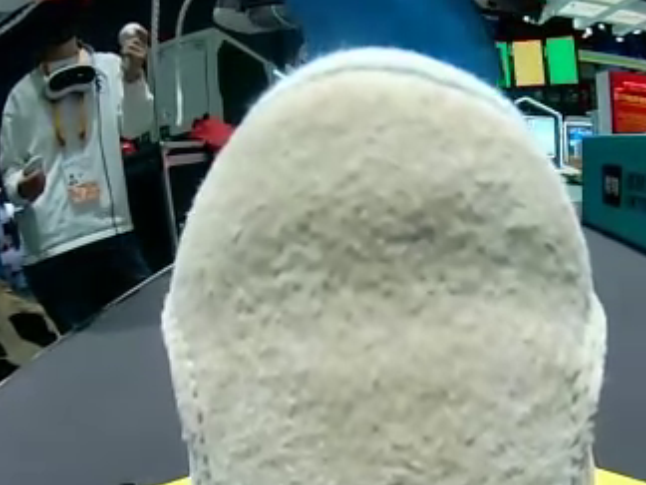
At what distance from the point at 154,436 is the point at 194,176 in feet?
6.84

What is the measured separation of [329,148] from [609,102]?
7.60 metres

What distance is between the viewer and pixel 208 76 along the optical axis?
15.603ft

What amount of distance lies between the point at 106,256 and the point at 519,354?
1.31 m

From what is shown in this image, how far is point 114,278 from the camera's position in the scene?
1.18 meters

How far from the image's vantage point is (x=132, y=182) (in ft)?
6.42

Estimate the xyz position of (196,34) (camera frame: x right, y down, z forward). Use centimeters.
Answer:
(-164.4, -260.0, 466.5)

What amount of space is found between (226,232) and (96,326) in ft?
1.29

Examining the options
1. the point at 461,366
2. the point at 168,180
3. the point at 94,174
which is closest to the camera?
the point at 461,366

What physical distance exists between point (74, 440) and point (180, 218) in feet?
6.21

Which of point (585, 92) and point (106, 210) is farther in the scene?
point (585, 92)

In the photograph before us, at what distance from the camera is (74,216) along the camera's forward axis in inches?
42.83

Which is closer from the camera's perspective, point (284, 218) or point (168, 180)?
point (284, 218)

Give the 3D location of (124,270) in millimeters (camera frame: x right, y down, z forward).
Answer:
(-618, 62, 1211)

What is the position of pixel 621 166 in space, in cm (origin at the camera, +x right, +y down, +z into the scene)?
(36.6, -11.3, 43.3)

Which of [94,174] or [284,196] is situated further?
[94,174]

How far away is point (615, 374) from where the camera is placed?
0.17 meters

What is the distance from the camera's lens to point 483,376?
4.8cm

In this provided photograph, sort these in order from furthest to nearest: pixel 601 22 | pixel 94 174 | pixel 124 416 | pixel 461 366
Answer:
pixel 601 22
pixel 94 174
pixel 124 416
pixel 461 366

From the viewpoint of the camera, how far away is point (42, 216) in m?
1.02

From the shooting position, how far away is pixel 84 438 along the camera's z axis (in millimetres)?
187

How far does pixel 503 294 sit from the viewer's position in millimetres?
50

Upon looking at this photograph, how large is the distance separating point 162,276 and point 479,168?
1.815 feet
